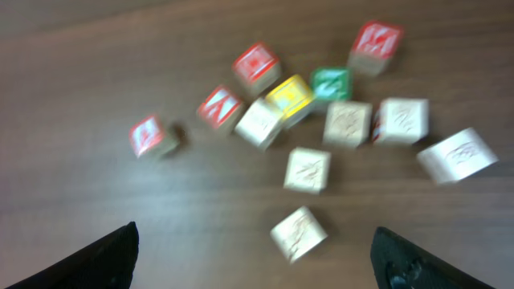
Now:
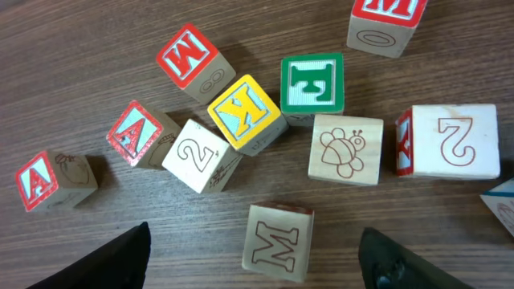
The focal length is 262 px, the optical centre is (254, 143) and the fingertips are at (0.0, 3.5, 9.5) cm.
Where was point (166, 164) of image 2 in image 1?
[242, 125]
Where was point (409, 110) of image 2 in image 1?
[384, 100]
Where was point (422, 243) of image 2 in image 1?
[384, 179]
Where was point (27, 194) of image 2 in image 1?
[137, 143]
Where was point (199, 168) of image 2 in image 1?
[262, 128]
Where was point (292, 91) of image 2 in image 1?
[321, 87]
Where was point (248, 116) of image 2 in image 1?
[294, 98]
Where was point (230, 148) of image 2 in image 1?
[281, 117]
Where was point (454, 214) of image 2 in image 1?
[402, 164]
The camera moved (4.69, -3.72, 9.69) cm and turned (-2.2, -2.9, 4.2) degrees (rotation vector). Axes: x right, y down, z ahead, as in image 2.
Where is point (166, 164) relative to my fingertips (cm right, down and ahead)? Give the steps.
In image 1: (242, 125)
Lens distortion: small
With the camera's turn undone = (242, 125) rotated by (2.2, 2.9, -4.2) degrees = (254, 115)
Parallax in x = 254 - 166 = 88 px
Pixels from centre = 254 - 254 = 0 px
Depth = (focal length * move right - pixels from centre * move ahead) / parallax = (262 * 4.69 - 0 * 9.69) / 88 = (1228.78 - 0) / 88 = 1228.78 / 88 = 14.0 cm
Right of the camera = (x - centre x) * depth / focal length = (166 - 254) * 14.0 / 262 = -4.7 cm
Down from the camera = (y - centre y) * depth / focal length = (164 - 143) * 14.0 / 262 = 1.1 cm
From the fingertips = (right, down, depth) - fingertips = (-4.7, 1.1, 14.0) - (0.0, 3.5, 9.5) = (-4.7, -2.4, 4.5) cm
Is that point where the fingertips would close? no
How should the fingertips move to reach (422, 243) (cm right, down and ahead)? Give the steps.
In image 1: (384, 179)
Lens distortion: small
With the camera's turn undone = (384, 179) rotated by (2.2, 2.9, -4.2) degrees = (402, 159)
Parallax in y = 159 - 243 = -84 px
Pixels from centre = 159 - 143 = 16 px
Depth = (focal length * move down - pixels from centre * move ahead) / parallax = (262 * (-3.72) - 16 * 9.69) / (-84) = (-974.64 - 155.04) / (-84) = -1129.68 / (-84) = 13.4 cm
Right of the camera = (x - centre x) * depth / focal length = (422 - 254) * 13.4 / 262 = 8.6 cm
Down from the camera = (y - centre y) * depth / focal length = (243 - 143) * 13.4 / 262 = 5.1 cm
From the fingertips = (right, down, depth) - fingertips = (8.6, 5.1, 13.4) - (0.0, 3.5, 9.5) = (8.6, 1.6, 3.9) cm
Is that point where the fingertips would close? no
